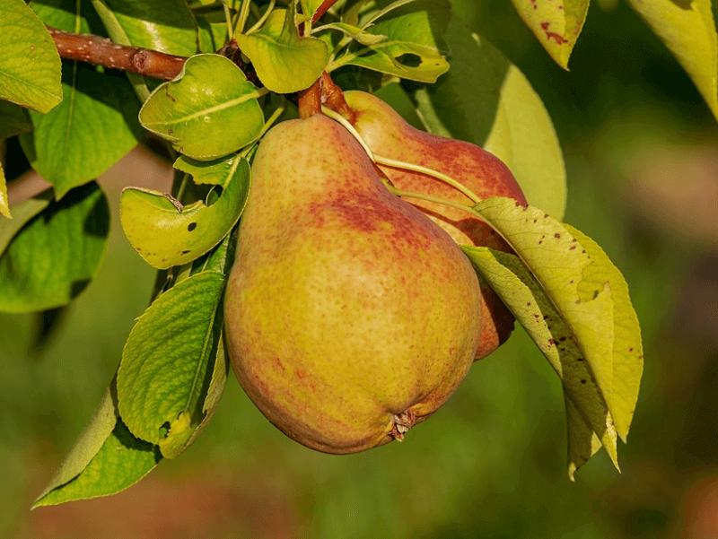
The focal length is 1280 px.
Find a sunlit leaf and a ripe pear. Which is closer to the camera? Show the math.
Sunlit leaf: at (171, 362), depth ≈ 38.0 cm
Ripe pear: at (343, 295), depth ≈ 34.2 cm
Compare the depths: 34.2 < 38.0
Closer: ripe pear
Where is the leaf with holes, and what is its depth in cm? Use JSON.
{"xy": [553, 335], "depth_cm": 37.8}
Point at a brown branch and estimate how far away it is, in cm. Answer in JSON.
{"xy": [116, 55], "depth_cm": 39.8}
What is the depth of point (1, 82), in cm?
35.3
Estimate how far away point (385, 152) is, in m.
0.407
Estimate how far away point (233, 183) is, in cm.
37.3
